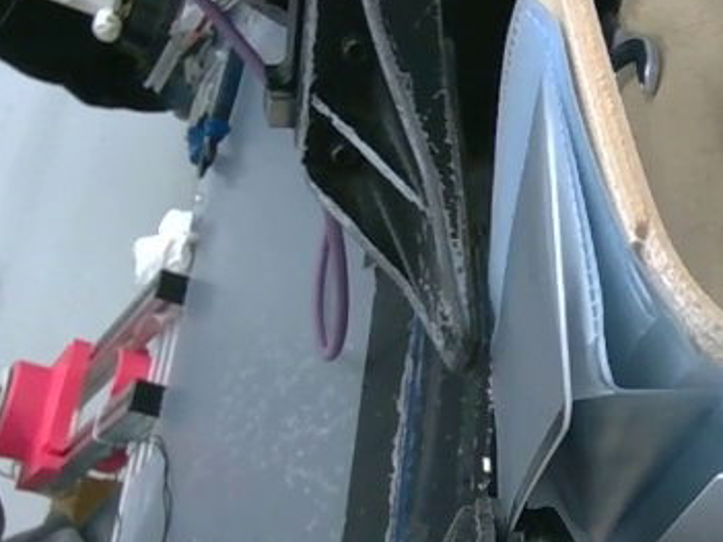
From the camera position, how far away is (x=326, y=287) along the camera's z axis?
1.796 feet

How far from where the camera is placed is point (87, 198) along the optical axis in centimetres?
308.7

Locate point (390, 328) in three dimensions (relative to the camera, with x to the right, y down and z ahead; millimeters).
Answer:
(16, 29, 449)

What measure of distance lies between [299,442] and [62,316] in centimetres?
258.1

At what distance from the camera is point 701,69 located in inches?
11.92

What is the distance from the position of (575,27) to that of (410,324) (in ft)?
1.02

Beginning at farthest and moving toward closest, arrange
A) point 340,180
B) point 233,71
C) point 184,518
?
point 233,71 > point 184,518 > point 340,180

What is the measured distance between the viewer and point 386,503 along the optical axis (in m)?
0.40

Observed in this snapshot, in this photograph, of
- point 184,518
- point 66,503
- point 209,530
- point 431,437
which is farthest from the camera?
point 66,503

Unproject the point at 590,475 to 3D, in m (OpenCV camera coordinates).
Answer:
(0.034, 0.031, 0.130)

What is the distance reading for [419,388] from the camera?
16.05 inches

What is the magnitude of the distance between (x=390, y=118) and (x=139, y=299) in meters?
0.75

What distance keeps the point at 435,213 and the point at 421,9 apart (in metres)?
0.04

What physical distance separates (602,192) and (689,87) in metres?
0.21

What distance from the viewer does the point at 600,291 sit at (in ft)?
0.40

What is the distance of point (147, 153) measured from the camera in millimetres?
3190

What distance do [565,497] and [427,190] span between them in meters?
0.08

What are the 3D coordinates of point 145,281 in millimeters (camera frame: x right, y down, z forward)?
(-206, 12, 924)

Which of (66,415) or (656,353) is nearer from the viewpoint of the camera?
(656,353)

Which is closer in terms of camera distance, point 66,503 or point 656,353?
point 656,353

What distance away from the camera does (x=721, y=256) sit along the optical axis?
26.4 centimetres

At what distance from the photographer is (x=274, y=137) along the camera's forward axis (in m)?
0.77

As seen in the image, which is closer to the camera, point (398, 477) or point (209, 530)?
point (398, 477)
